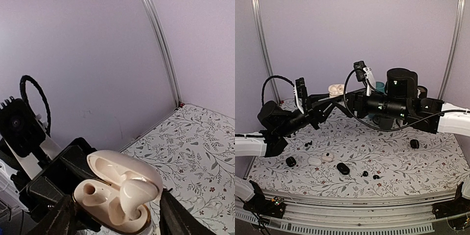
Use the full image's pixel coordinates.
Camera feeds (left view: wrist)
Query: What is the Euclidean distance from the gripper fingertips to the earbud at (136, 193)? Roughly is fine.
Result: Something like 0.03 m.
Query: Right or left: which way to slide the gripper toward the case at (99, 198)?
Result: Left, that's it.
